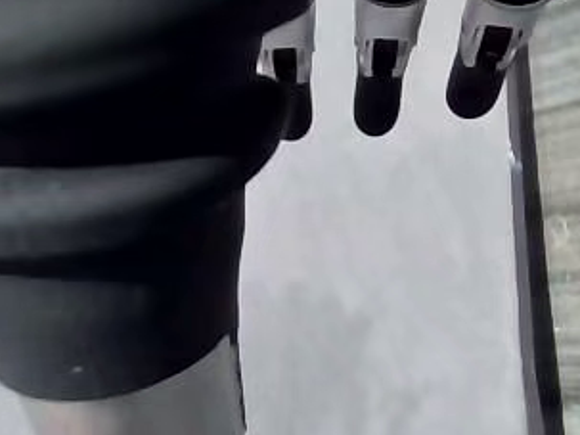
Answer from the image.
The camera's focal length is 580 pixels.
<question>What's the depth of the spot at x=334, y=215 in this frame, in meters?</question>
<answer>Around 0.436 meters</answer>
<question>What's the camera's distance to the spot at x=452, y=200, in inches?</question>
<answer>Around 23.9 inches</answer>
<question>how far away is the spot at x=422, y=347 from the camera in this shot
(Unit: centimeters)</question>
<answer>Around 49.7 centimeters</answer>
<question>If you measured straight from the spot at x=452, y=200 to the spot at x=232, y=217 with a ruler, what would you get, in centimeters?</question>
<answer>Around 57.3 centimeters</answer>
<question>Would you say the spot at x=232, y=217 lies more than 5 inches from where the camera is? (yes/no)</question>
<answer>No</answer>
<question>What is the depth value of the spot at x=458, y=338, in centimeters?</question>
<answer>Around 55.5 centimeters</answer>
